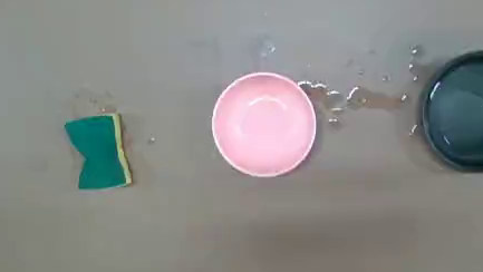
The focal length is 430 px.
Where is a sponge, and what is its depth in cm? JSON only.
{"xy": [96, 135], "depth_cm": 59.6}
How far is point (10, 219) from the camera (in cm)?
63.3
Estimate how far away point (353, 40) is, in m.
0.59
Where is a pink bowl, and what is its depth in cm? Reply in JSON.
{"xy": [264, 115], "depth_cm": 59.3}
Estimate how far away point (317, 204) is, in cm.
62.6
